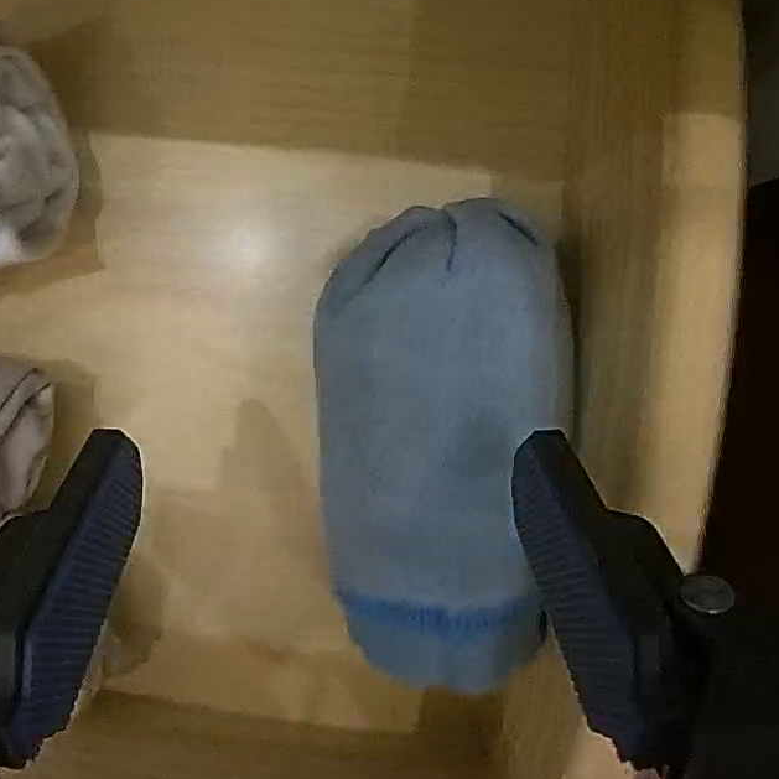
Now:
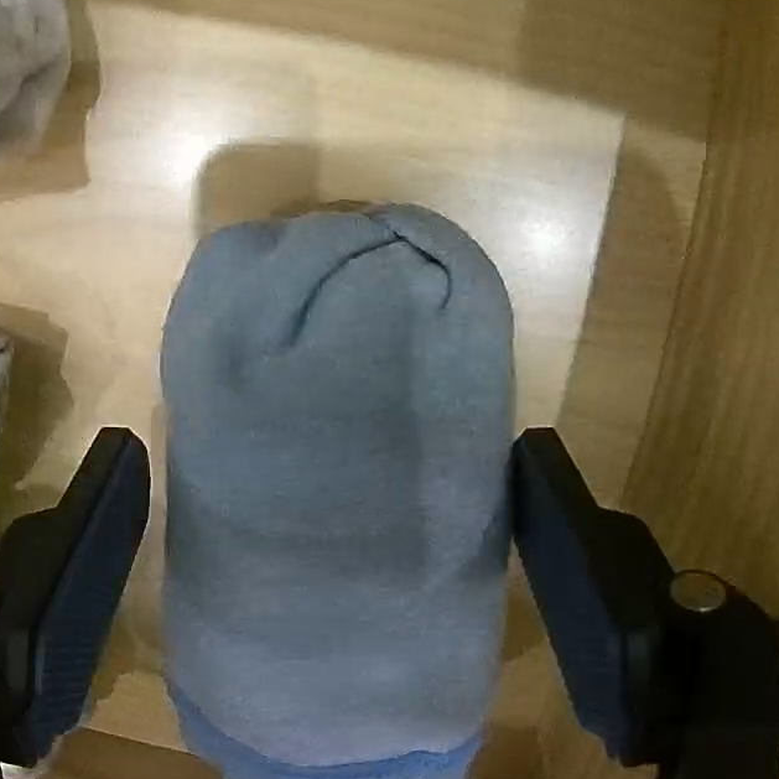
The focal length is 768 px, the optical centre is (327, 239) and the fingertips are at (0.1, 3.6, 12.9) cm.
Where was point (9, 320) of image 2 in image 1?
[52, 369]
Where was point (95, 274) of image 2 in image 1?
[114, 330]
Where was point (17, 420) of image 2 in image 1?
[59, 436]
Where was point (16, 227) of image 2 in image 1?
[51, 302]
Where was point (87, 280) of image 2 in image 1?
[108, 335]
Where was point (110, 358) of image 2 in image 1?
[132, 390]
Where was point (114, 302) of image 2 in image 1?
[131, 350]
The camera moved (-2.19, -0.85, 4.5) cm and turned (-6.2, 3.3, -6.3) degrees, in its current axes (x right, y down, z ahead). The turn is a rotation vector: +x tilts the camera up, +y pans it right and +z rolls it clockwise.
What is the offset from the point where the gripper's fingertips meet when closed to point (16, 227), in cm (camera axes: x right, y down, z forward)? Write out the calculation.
Same point in image 1: (51, 302)
Lens distortion: too large to triangulate
Estimated depth ≈ 13.5 cm
Right of the camera ≈ -5.8 cm
Down from the camera ≈ -0.2 cm
Offset = (right, down, depth) - fingertips = (-5.8, -0.2, 13.5) - (0.1, 3.6, 12.9) = (-5.9, -3.8, 0.6) cm
Between the fingers? no
